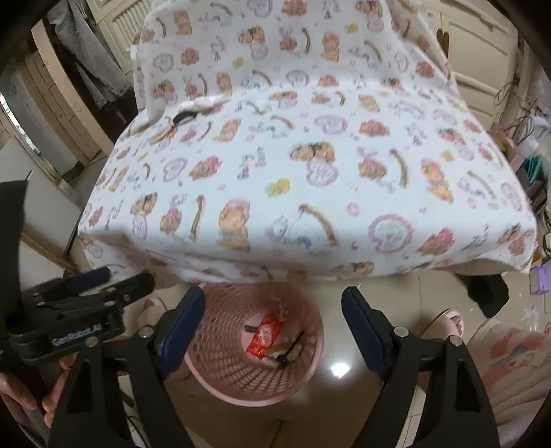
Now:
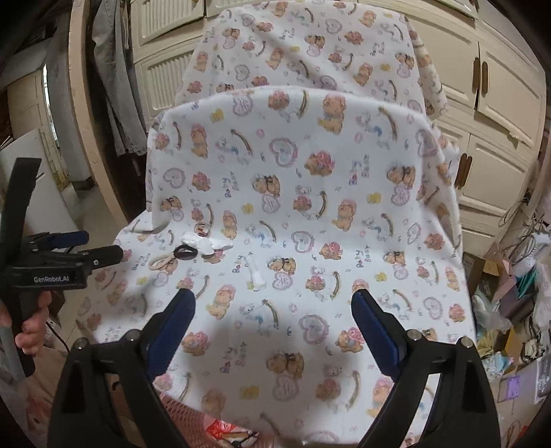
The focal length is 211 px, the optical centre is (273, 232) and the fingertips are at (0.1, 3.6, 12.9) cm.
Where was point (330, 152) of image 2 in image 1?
out of view
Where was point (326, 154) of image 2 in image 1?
out of view
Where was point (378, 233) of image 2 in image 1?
[368, 61]
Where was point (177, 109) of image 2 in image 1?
[157, 8]
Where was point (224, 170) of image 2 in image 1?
[210, 37]
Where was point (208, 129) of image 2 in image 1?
[189, 10]
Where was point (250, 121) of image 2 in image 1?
out of view
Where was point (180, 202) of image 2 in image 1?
[172, 85]
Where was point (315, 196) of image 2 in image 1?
[298, 33]
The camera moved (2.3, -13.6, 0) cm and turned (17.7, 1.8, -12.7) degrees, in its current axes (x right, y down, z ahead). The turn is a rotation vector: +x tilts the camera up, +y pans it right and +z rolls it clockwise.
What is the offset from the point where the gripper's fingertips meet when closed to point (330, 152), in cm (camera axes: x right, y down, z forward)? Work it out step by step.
Same point in image 1: out of view, so can't triangulate
Depth by eye ~ 21.4 cm
Right of the camera ~ 6.2 cm
Down from the camera ~ -8.8 cm
Offset = (right, down, depth) - fingertips = (6.2, -8.8, 21.4) - (0.1, 3.6, 12.9) = (6.1, -12.4, 8.5) cm
Between the fingers? no
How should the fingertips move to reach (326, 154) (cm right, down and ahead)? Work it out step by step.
Same point in image 1: out of view, so can't triangulate
Depth by eye ~ 21.6 cm
Right of the camera ~ 5.8 cm
Down from the camera ~ -8.6 cm
Offset = (right, down, depth) - fingertips = (5.8, -8.6, 21.6) - (0.1, 3.6, 12.9) = (5.7, -12.2, 8.7) cm
Between the fingers? no
